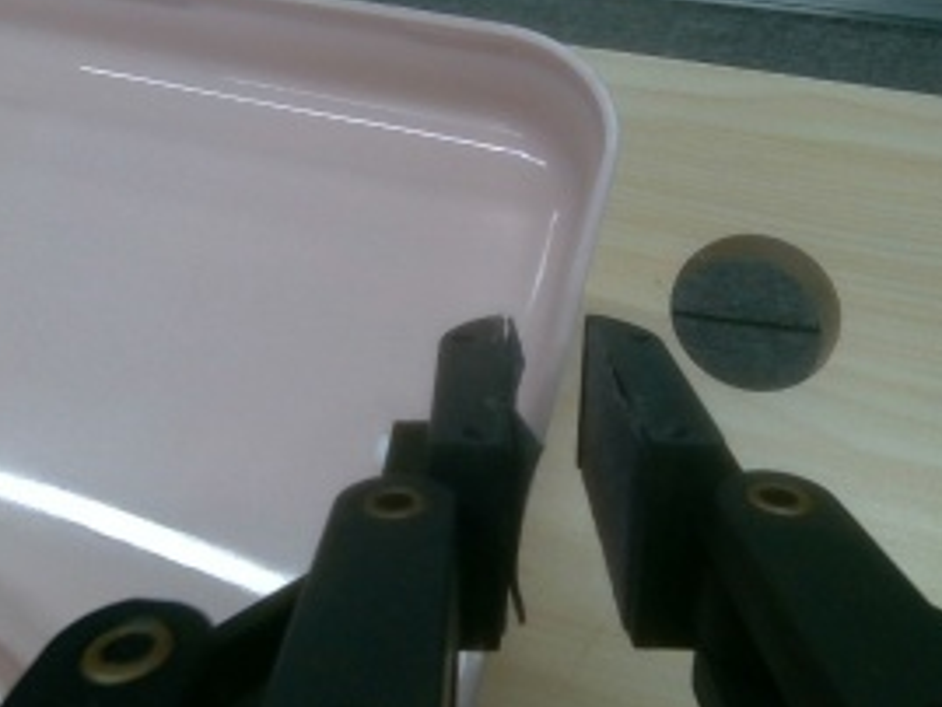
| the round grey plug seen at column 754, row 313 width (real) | 4.9 centimeters |
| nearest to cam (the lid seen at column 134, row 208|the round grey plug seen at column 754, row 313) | The lid |
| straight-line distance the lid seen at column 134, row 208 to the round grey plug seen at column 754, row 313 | 18.0 centimeters |
